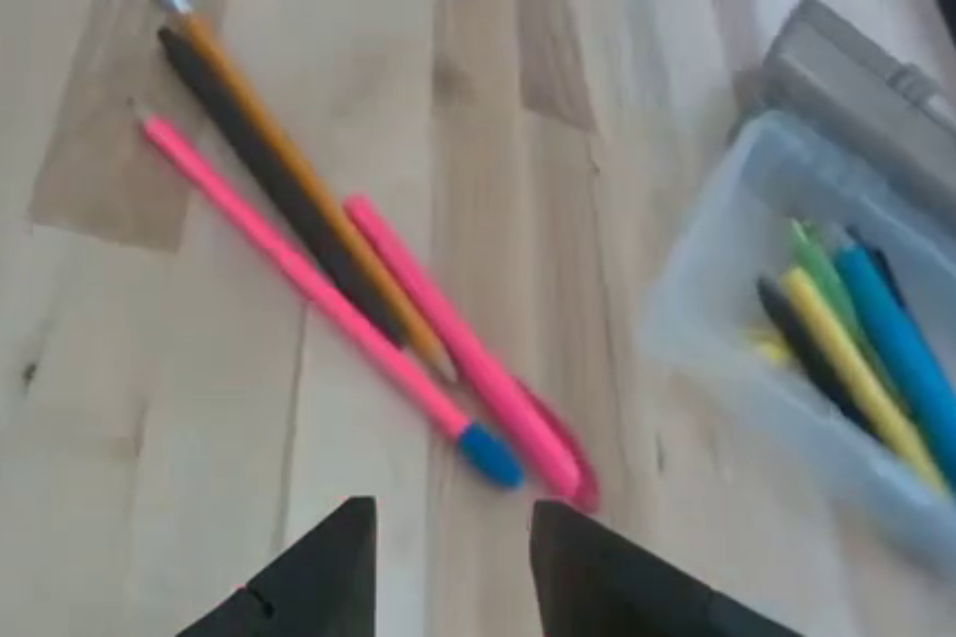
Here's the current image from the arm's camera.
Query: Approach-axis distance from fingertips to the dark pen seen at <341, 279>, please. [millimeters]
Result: 147
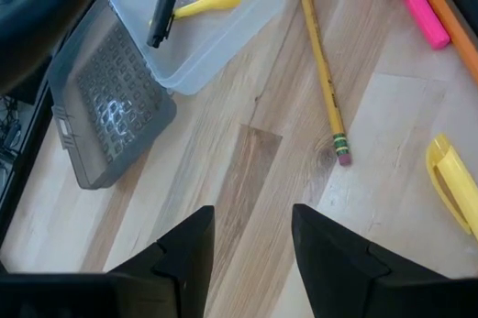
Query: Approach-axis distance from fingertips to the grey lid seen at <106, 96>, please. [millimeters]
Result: 268
